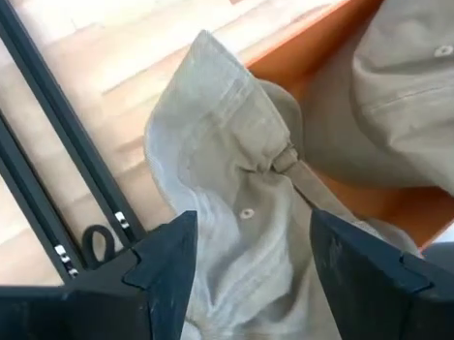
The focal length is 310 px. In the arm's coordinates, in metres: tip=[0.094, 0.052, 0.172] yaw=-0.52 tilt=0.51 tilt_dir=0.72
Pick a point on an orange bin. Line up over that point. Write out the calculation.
Orange bin: at (420, 209)
Where the gripper would land: (189, 215)
Gap right in the picture ≈ 0.209 m
Gap up in the picture ≈ 0.005 m
Picture right, in the arm's axes = (cos(yaw), sin(yaw)) = (cos(-0.52), sin(-0.52)) = (0.868, -0.497)
Picture up, in the arm's axes = (-sin(yaw), cos(yaw)) = (0.497, 0.868)
Move = gap right · picture right + gap up · picture up = 0.209 · (0.868, -0.497) + 0.005 · (0.497, 0.868) = (0.184, -0.100) m
Goal = tip + move = (0.094, 0.052) + (0.184, -0.100) = (0.278, -0.048) m
Length of the move = √(0.184² + (-0.100)²) = 0.209 m
Lined up to begin with (within 0.02 m)? 0.209 ≥ 0.02, so no
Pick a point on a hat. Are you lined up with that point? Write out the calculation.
Hat: at (429, 93)
Where the gripper would land: (189, 215)
Gap right in the picture ≈ 0.138 m
Gap up in the picture ≈ 0.078 m
Picture right, in the arm's axes = (cos(yaw), sin(yaw)) = (cos(-0.52), sin(-0.52)) = (0.868, -0.497)
Picture up, in the arm's axes = (-sin(yaw), cos(yaw)) = (0.497, 0.868)
Move = gap right · picture right + gap up · picture up = 0.138 · (0.868, -0.497) + 0.078 · (0.497, 0.868) = (0.159, -0.001) m
Goal = tip + move = (0.094, 0.052) + (0.159, -0.001) = (0.253, 0.051) m
Length of the move = √(0.159² + (-0.001)²) = 0.159 m
Lined up (within 0.02 m)? 0.159 ≥ 0.02, so no
